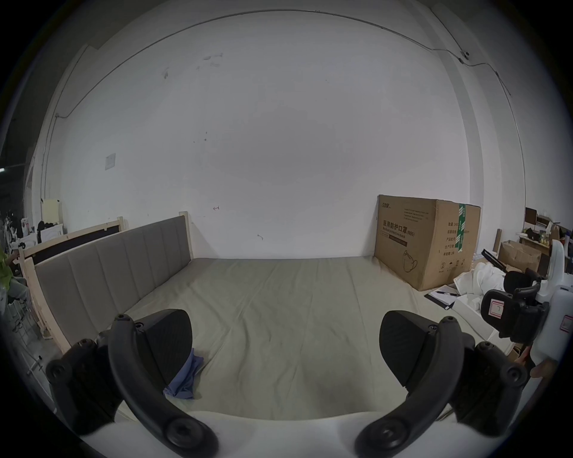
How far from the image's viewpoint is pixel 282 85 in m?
1.009

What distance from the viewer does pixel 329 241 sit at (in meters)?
1.262

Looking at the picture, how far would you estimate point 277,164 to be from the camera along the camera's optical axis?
1.148 metres

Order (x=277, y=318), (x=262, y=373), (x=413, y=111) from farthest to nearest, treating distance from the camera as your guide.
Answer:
(x=413, y=111) > (x=277, y=318) > (x=262, y=373)

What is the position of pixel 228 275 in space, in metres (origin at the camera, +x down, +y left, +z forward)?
(0.278, 0.357, 0.971)

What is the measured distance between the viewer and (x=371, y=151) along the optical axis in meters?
1.118

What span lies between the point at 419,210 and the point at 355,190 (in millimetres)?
528

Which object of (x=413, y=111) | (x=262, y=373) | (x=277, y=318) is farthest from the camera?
(x=413, y=111)

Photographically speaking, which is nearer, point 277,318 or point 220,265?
point 277,318

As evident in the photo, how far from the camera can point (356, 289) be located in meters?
0.793

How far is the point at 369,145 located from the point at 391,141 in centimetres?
22.1

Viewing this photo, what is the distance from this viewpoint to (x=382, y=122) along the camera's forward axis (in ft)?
3.464

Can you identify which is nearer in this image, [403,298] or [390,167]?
[403,298]

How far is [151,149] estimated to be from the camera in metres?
1.081

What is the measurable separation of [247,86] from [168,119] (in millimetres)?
740

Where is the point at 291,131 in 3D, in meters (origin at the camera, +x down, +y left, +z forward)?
(-0.709, -0.033, 1.098)

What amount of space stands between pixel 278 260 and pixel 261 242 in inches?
7.18

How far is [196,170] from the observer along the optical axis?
3.746 ft

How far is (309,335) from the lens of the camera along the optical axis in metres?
0.510

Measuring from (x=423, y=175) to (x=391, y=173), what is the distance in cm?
36.6

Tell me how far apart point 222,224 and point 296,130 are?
2.913 ft

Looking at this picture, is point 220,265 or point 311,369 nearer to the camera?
point 311,369

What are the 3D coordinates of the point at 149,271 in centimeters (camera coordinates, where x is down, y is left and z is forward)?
(23.0, 75.5, 71.8)
